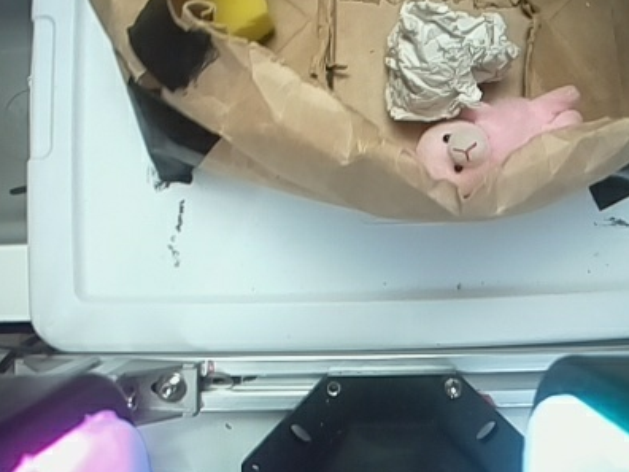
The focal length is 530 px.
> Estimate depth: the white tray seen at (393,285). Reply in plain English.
Looking through the camera, the white tray seen at (393,285) is about 28 cm away.
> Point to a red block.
I can't answer that: there isn't a red block in the photo.
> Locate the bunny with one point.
(486,139)
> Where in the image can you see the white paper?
(443,59)
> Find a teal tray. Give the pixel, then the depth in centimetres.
I can't see the teal tray here.
